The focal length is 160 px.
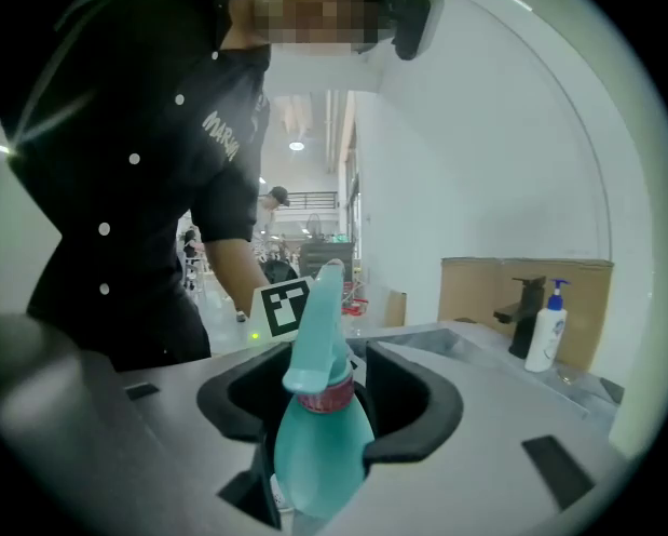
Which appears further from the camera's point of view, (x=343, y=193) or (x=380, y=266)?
(x=343, y=193)

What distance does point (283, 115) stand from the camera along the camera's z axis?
11.371 ft

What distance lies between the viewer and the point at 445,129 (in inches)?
20.01

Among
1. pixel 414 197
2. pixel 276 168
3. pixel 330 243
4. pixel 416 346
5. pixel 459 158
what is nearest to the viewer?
pixel 416 346

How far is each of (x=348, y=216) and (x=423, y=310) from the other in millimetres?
4925

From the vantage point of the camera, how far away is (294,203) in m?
5.391

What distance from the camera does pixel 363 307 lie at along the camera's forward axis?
1027 mm

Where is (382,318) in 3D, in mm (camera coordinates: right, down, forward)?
(406, 422, 1315)

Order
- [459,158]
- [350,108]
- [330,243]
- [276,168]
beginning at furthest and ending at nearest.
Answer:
[276,168] → [350,108] → [330,243] → [459,158]

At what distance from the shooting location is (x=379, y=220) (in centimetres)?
159.3

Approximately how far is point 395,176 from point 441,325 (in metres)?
1.123

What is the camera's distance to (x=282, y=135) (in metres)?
4.308

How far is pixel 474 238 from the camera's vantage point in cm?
48.3

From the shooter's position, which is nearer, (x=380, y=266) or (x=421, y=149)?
(x=421, y=149)

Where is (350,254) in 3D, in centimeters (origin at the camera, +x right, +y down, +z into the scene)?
(14.9, -12.4, 149.3)

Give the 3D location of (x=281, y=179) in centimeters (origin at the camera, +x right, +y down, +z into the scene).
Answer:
(-192.5, -320.3, 531.9)

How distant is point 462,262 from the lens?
0.532 metres

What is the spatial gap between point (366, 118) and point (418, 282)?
222.8 cm

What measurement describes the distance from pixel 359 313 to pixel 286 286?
34.11 inches

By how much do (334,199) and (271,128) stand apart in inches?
122.96

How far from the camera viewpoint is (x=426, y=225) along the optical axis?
79.0 cm

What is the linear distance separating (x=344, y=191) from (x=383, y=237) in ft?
14.928

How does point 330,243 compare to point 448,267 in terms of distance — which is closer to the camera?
point 448,267
